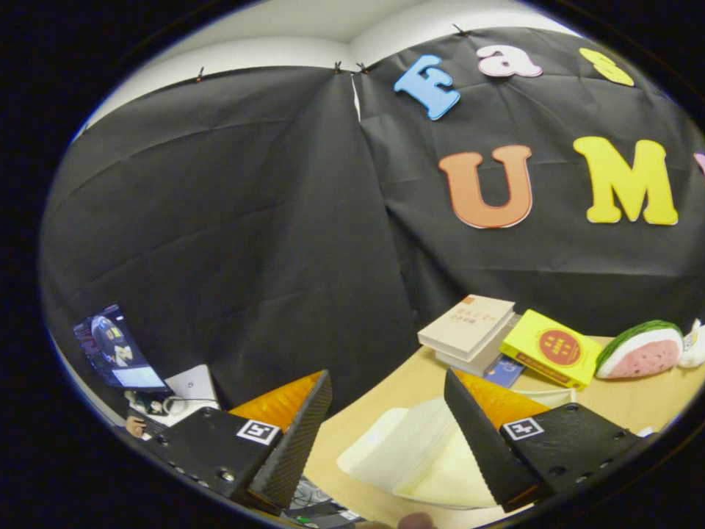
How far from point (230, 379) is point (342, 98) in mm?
1455

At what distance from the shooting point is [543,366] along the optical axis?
34.5 cm

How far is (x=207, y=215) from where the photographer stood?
0.685m

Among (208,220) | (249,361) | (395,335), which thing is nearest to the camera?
(208,220)

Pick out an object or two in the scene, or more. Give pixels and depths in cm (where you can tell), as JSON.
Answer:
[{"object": "white storage box", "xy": [407, 452]}, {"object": "yellow book", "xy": [551, 348], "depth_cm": 37.0}, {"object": "watermelon slice toy", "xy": [642, 351]}, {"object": "monitor", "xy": [114, 348]}, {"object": "wooden table", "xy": [415, 382], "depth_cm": 54.5}]

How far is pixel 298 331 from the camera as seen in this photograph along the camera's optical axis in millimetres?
849

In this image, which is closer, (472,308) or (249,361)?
(472,308)

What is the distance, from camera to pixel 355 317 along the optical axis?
0.940 meters

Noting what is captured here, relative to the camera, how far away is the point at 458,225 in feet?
2.668

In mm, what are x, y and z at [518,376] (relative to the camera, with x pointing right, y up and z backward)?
(395, -322, -410)

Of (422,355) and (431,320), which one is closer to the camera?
(422,355)

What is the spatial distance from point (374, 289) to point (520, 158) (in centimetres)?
80.3

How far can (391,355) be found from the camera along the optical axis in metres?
1.022

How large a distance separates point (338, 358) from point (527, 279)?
815 millimetres

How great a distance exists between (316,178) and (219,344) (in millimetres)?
790

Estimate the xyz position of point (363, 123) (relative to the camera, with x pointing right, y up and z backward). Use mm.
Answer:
(17, 755, -923)

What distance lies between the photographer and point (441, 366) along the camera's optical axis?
1.899 ft

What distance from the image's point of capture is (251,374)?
2.538ft
